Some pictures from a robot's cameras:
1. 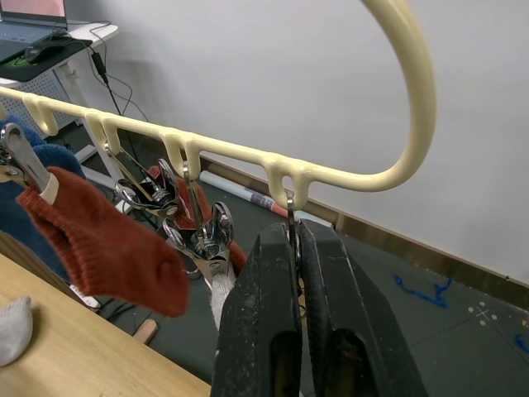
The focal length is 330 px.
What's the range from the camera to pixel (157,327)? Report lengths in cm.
95.2
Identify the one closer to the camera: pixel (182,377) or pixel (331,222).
pixel (182,377)
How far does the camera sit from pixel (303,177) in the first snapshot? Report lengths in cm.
10.9
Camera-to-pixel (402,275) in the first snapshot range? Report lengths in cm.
109.7
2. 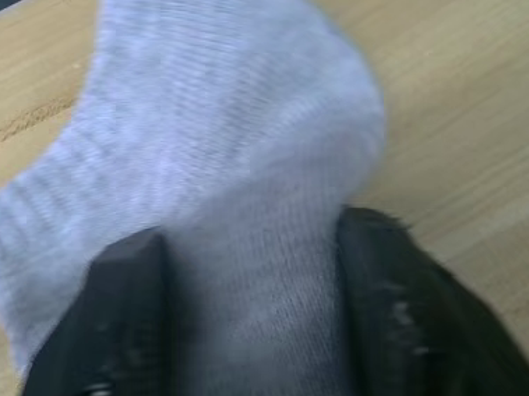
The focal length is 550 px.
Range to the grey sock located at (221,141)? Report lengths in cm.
10.9
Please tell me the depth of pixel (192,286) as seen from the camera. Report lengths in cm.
9.4
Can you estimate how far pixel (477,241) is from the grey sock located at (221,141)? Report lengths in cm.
5.6
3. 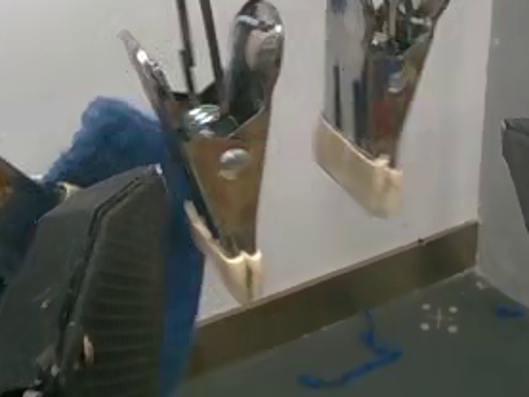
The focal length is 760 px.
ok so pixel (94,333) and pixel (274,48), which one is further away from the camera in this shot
pixel (274,48)
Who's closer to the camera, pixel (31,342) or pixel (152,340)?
pixel (31,342)
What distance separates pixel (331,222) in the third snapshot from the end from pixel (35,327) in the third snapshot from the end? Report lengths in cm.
102.3
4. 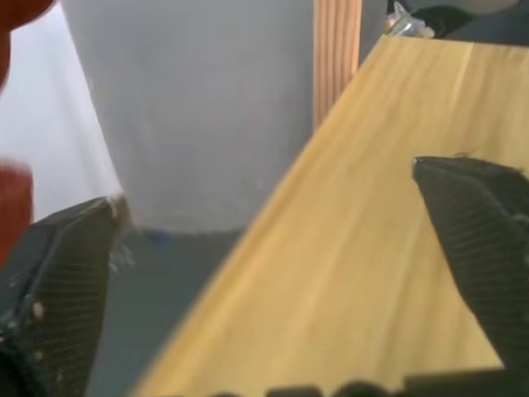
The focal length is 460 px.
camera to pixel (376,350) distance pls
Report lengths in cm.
25.3
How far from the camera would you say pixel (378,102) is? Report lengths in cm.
44.8
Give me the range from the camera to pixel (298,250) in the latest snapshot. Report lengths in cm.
30.7
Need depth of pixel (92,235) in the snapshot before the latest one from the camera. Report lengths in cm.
8.3
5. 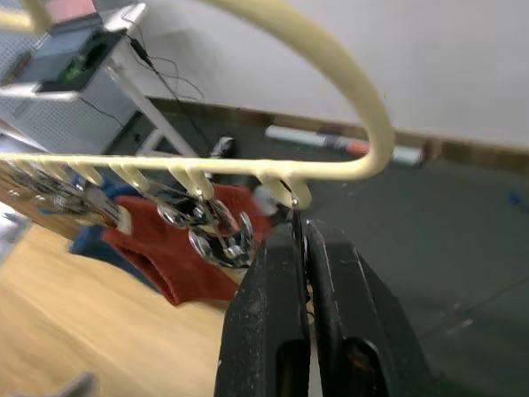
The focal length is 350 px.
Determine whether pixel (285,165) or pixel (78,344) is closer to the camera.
pixel (285,165)
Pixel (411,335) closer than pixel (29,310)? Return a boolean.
True
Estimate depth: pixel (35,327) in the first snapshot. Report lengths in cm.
33.0
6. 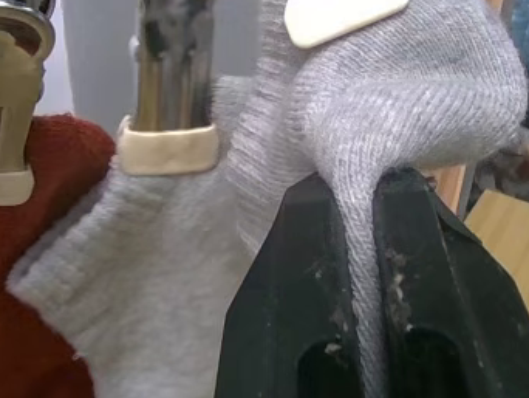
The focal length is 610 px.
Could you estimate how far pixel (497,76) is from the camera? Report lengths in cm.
10.0
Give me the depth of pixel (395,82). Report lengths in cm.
10.0
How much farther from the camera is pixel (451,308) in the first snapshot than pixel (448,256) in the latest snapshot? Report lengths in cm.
93.7
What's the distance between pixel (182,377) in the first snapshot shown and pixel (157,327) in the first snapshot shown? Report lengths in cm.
73.7
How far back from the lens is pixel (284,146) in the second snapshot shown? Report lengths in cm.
10.6
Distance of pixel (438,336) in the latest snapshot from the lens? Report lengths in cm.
6.2
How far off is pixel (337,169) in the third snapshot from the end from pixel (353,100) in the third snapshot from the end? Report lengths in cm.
11.1
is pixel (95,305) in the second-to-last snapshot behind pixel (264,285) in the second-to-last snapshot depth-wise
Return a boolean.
True
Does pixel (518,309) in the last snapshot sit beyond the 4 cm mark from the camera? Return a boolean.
True
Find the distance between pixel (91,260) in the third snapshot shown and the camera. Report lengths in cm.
7.9
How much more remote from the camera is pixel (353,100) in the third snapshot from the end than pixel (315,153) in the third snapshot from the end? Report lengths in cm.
6.2
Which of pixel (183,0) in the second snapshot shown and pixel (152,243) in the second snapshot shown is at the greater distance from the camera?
pixel (183,0) in the second snapshot shown
